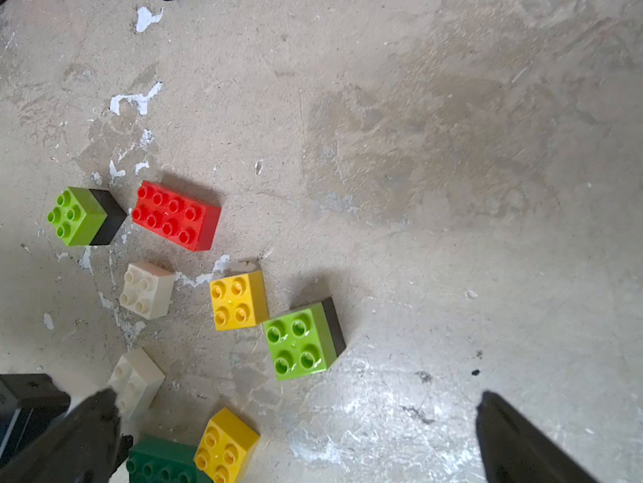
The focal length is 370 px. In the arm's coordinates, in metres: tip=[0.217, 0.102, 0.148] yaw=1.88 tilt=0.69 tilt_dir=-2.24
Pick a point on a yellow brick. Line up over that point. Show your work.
Yellow brick: pixel (223, 451)
Going straight down, the gripper lands at: (389, 317)
Error right in the image ≈ -0.102 m
Error up in the image ≈ -0.084 m
Image right, in the arm's axes = (cos(yaw), sin(yaw)) = (cos(1.88), sin(1.88)) = (-0.304, 0.953)
Image up, in the arm's axes = (-sin(yaw), cos(yaw)) = (-0.953, -0.304)
Move = error right × image right + error up × image up = -0.102 × (-0.304, 0.953) + (-0.084) × (-0.953, -0.304) = (0.111, -0.072) m
Goal = tip + move = (0.217, 0.102) + (0.111, -0.072) = (0.328, 0.030) m
Length of the move = √(0.111² + (-0.072)²) = 0.132 m
Lined up before moving (within 0.02 m)? 0.132 ≥ 0.02, so no
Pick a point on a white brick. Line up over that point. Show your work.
White brick: pixel (147, 279)
Going straight down, the gripper lands at: (389, 317)
Error right in the image ≈ -0.172 m
Error up in the image ≈ 0.015 m
Image right, in the arm's axes = (cos(yaw), sin(yaw)) = (cos(1.88), sin(1.88)) = (-0.304, 0.953)
Image up, in the arm's axes = (-sin(yaw), cos(yaw)) = (-0.953, -0.304)
Move = error right × image right + error up × image up = -0.172 × (-0.304, 0.953) + 0.015 × (-0.953, -0.304) = (0.038, -0.168) m
Goal = tip + move = (0.217, 0.102) + (0.038, -0.168) = (0.255, -0.066) m
Length of the move = √(0.038² + (-0.168)²) = 0.172 m
Lined up before moving (within 0.02 m)? 0.172 ≥ 0.02, so no
